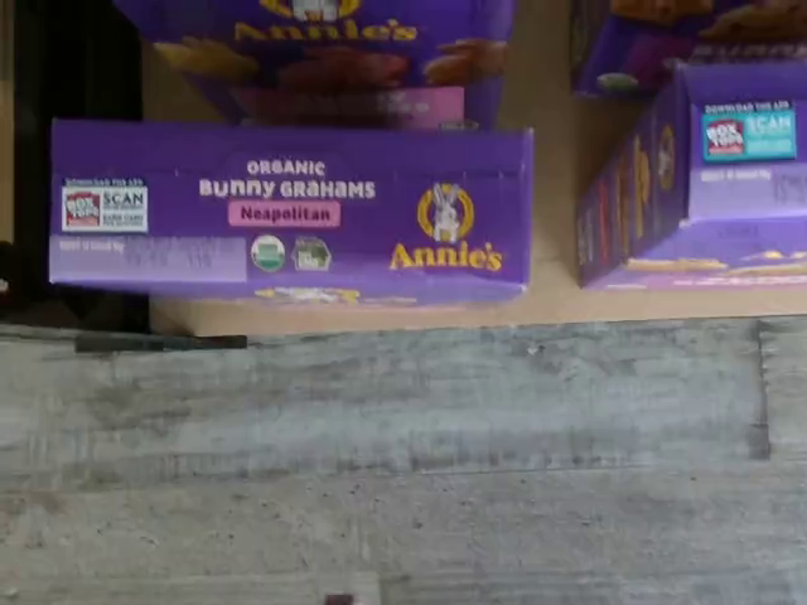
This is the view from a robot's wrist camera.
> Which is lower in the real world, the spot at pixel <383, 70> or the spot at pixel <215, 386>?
It's the spot at pixel <215, 386>.
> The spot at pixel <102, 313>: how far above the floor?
It's 112 millimetres up.
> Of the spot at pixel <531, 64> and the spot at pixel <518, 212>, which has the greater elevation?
The spot at pixel <518, 212> is higher.
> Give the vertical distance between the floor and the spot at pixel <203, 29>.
It's 221 millimetres up.
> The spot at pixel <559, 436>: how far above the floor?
It's 0 millimetres up.
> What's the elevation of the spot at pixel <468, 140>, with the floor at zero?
It's 272 millimetres up.
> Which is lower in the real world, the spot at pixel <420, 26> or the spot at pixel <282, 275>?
It's the spot at pixel <420, 26>.
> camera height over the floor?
The camera is at 480 millimetres.
